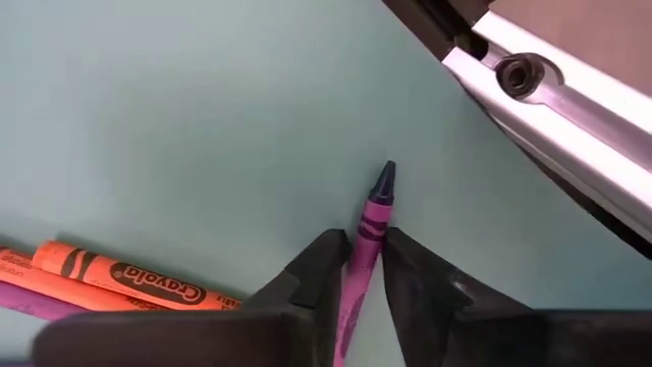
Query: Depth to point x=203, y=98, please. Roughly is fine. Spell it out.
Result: Three inches
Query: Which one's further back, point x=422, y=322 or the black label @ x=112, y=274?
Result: The black label @ x=112, y=274
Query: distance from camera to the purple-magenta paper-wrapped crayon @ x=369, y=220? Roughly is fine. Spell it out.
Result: Four inches
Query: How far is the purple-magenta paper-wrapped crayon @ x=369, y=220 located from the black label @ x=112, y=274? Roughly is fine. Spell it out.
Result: Three inches
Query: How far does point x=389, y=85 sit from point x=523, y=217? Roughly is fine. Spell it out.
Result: Two inches
